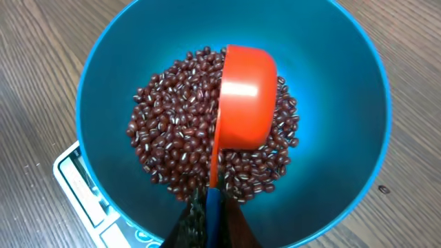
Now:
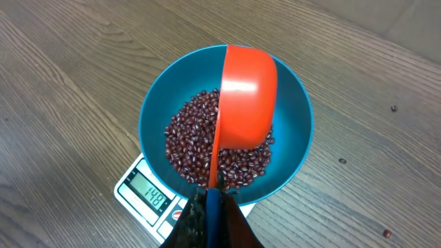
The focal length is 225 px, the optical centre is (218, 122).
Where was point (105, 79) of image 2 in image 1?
[80, 10]
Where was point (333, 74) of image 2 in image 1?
[392, 65]
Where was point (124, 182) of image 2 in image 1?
[69, 156]
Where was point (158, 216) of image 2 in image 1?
[106, 215]
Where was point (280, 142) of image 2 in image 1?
[308, 148]
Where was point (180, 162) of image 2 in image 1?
[147, 147]
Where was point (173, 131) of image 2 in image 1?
[149, 98]
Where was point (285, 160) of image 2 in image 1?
[314, 179]
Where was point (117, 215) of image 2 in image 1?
[54, 199]
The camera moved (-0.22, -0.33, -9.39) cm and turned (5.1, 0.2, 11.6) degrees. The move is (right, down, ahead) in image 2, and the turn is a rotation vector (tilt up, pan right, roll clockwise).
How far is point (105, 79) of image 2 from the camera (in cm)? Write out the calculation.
Match in image 1: (80, 10)
Lens distortion: small
Corrected for the turn = (80, 10) rotated by (-5.1, -0.2, -11.6) degrees = (66, 62)
Disparity in x = 66 − 105 = -39 px
Pixels from centre = 66 − 218 = -152 px
Depth = (focal length × move right − pixels from centre × move ahead) ÷ disparity = (225 × (-0.22) − (-152) × (-9.39)) ÷ (-39) = (-49.5 − 1427.28) ÷ (-39) = -1476.78 ÷ (-39) = 37.9 cm
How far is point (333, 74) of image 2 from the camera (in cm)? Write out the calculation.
Match in image 1: (392, 65)
Lens distortion: small
Corrected for the turn = (392, 65) rotated by (-5.1, -0.2, -11.6) degrees = (374, 53)
Disparity in x = 374 − 333 = 41 px
Pixels from centre = 374 − 218 = 156 px
Depth = (focal length × move right − pixels from centre × move ahead) ÷ disparity = (225 × (-0.22) − 156 × (-9.39)) ÷ 41 = (-49.5 − (-1464.84)) ÷ 41 = 1415.34 ÷ 41 = 34.5 cm
